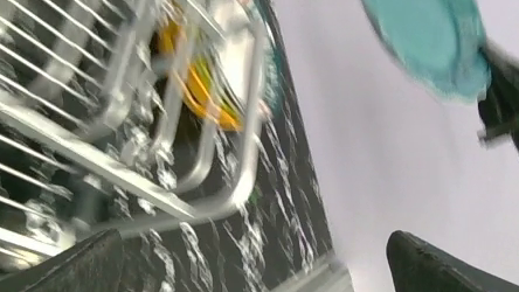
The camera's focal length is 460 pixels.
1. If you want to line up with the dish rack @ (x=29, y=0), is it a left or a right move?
Left, no doubt.
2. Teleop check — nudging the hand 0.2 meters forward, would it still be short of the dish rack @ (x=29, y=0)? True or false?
true
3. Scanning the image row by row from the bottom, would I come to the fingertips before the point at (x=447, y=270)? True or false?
False.
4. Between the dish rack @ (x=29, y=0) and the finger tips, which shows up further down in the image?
The finger tips are further down in the image.
